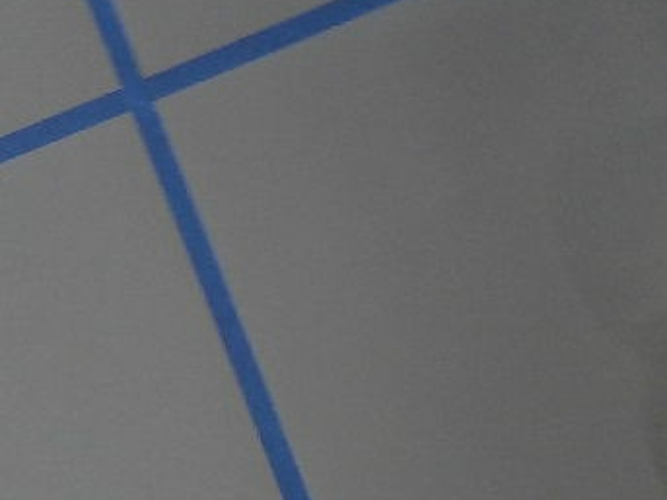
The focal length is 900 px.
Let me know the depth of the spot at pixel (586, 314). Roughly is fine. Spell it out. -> Three hundred fifty-seven millimetres.
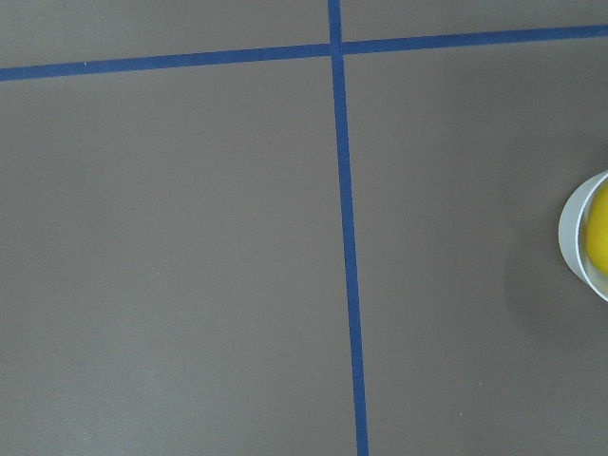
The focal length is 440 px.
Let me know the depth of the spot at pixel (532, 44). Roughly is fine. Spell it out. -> Three hundred sixty-three millimetres.
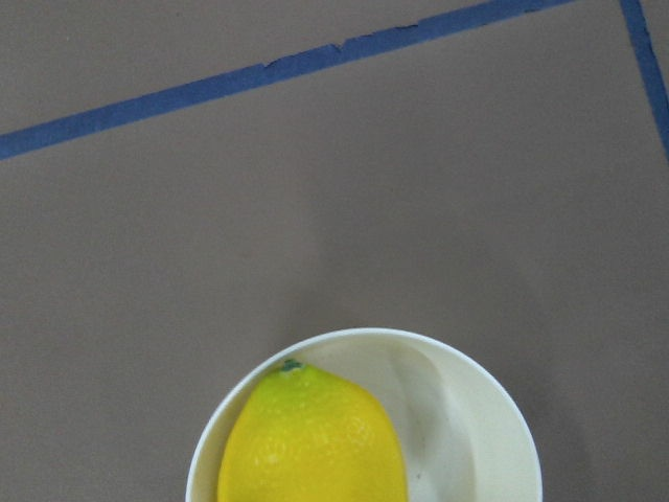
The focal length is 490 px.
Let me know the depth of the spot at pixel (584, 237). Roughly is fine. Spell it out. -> Two hundred fifteen millimetres.
